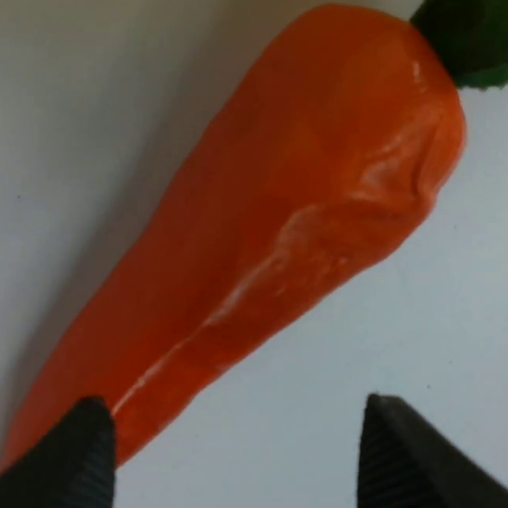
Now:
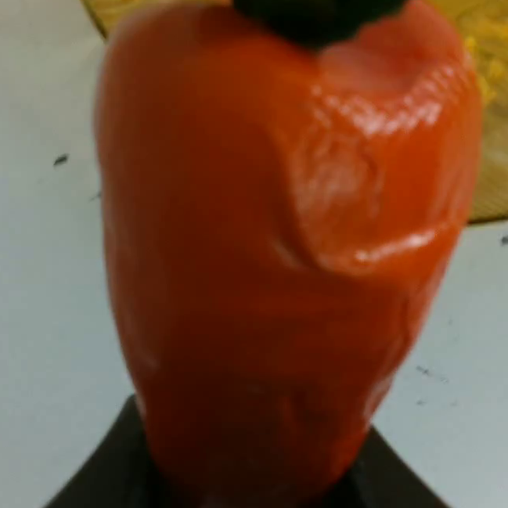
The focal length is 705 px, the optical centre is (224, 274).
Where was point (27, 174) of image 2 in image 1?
out of view
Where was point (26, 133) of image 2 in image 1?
out of view
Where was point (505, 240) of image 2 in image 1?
out of view
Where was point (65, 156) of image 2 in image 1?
out of view
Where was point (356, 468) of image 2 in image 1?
on the gripper
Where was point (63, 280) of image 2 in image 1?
out of view
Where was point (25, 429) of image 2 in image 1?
out of view
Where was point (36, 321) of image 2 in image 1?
out of view
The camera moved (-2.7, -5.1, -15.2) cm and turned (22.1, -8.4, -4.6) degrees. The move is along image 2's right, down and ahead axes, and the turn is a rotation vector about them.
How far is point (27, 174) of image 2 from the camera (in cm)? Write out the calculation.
Same point in image 1: out of view, so can't triangulate
Estimated depth ~ 28.8 cm
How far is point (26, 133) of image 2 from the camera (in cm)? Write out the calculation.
Same point in image 1: out of view, so can't triangulate
Estimated depth ~ 28.6 cm
